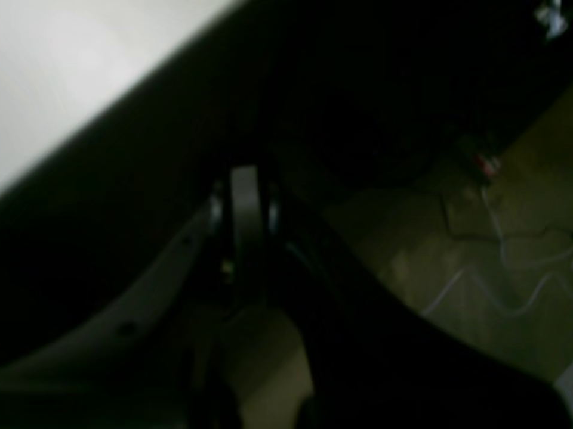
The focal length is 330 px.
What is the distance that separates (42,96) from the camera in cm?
12.4

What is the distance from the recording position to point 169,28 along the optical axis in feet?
0.444

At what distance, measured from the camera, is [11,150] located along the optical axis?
121 millimetres

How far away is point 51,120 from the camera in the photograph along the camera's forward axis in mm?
125

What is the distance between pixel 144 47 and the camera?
133 mm

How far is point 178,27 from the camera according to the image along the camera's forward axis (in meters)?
0.136

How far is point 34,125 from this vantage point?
12.3 cm
